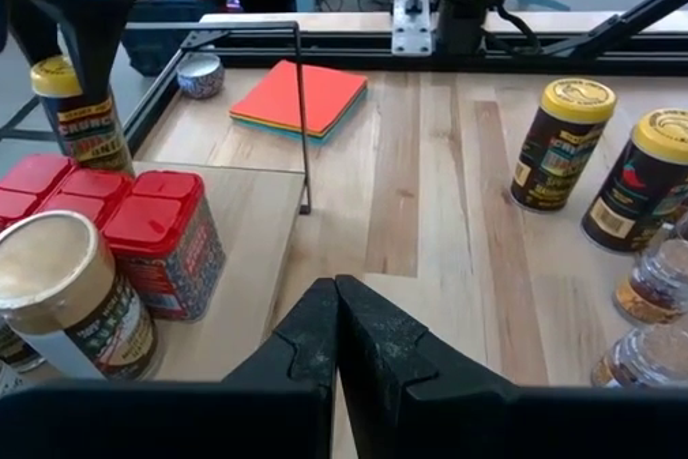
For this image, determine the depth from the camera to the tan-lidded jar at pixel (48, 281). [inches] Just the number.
7.7
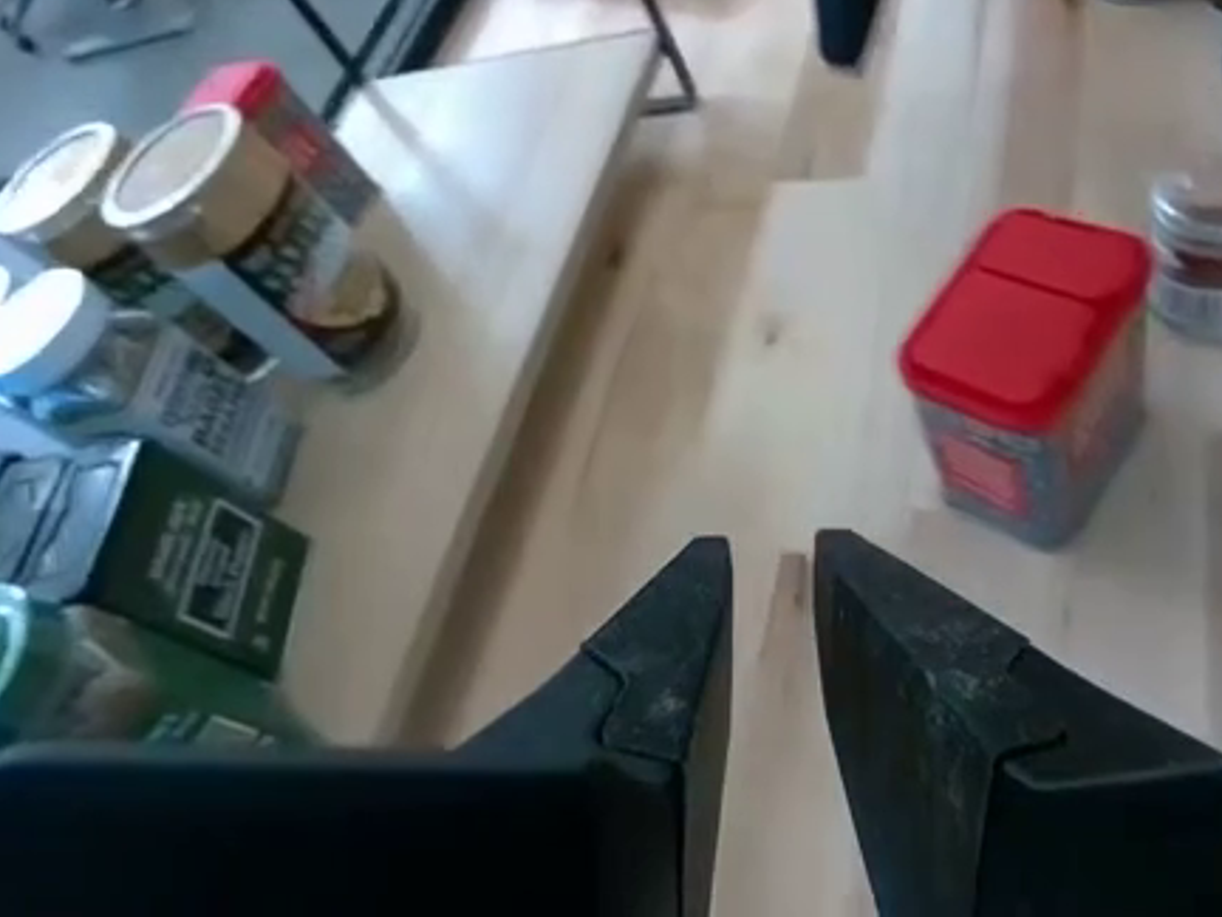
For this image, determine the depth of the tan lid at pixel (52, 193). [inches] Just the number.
13.4
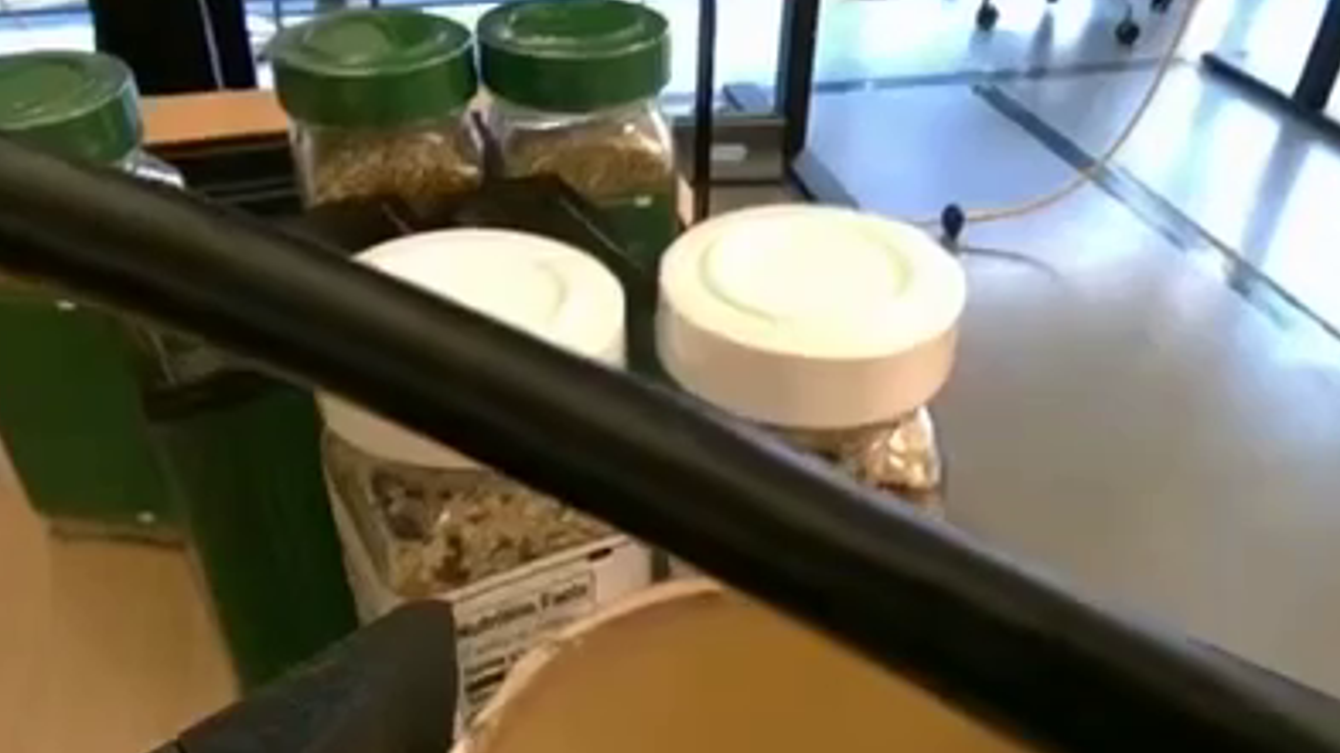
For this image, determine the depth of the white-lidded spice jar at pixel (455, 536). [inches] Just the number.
5.9
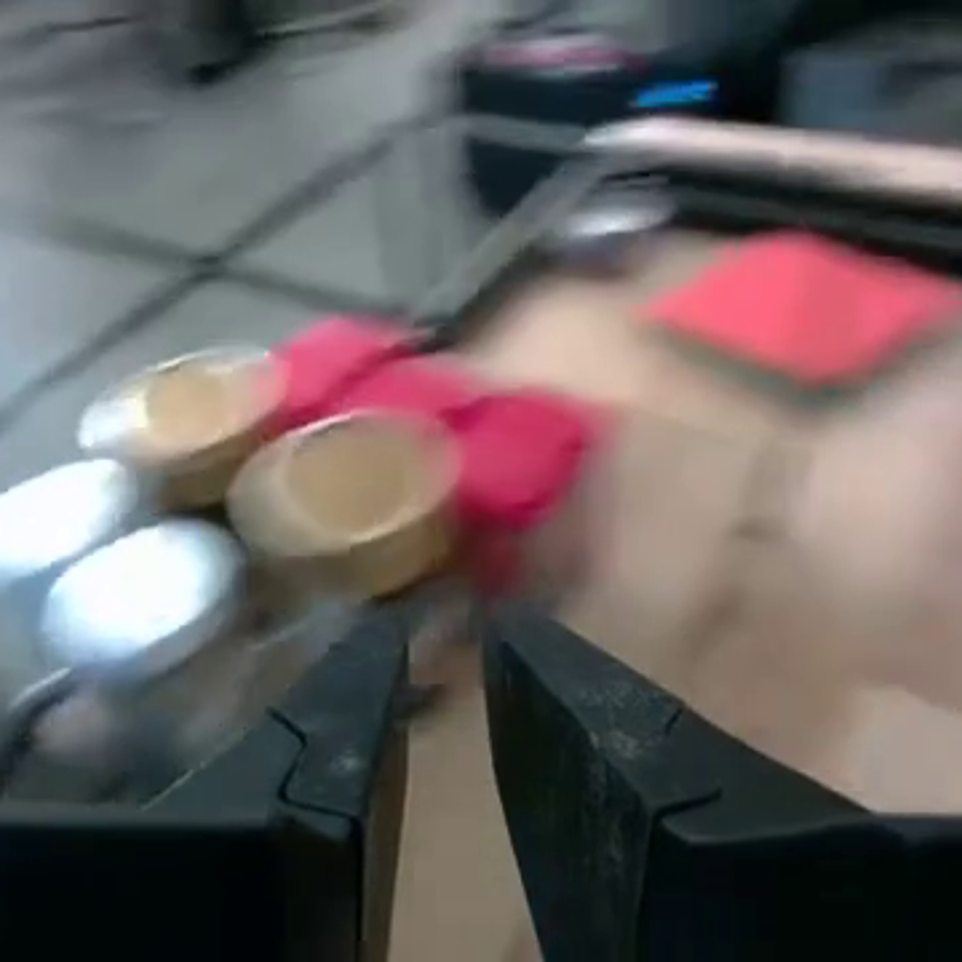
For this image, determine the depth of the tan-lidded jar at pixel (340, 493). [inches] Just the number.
10.2
